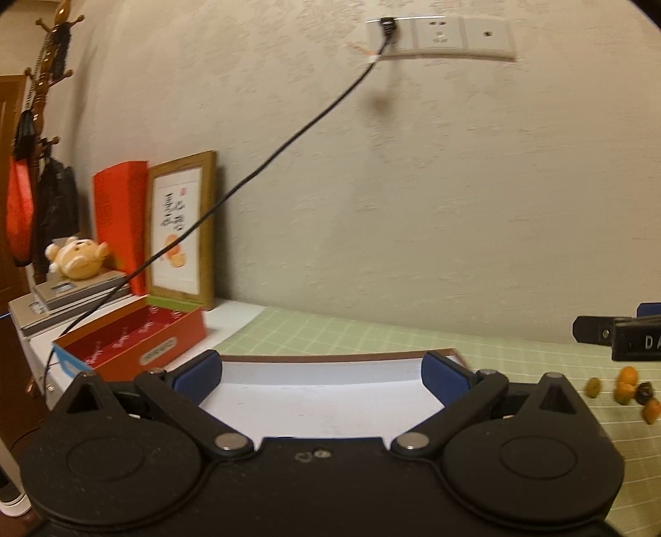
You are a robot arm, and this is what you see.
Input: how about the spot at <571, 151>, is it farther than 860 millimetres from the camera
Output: no
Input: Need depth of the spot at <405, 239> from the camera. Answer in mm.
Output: 522
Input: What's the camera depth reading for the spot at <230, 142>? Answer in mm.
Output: 609
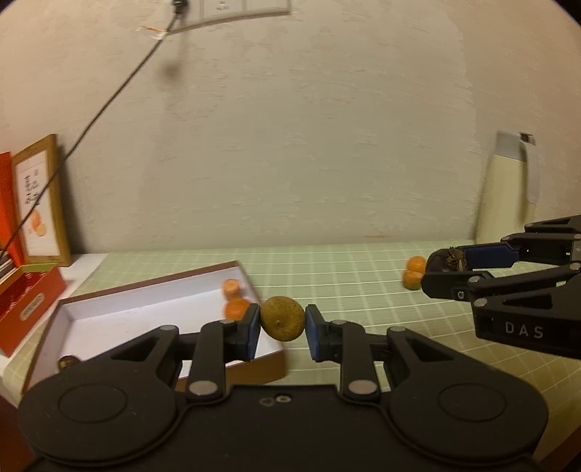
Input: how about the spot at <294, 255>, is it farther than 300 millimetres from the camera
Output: yes
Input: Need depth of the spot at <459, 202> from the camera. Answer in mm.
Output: 529
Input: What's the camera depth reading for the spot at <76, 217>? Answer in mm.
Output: 578
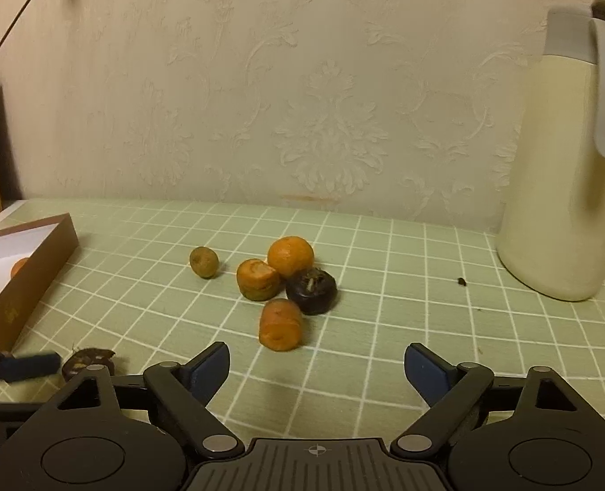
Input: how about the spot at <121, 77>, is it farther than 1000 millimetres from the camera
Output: no
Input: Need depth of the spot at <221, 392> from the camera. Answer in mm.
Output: 192
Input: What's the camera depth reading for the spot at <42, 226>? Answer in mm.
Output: 352
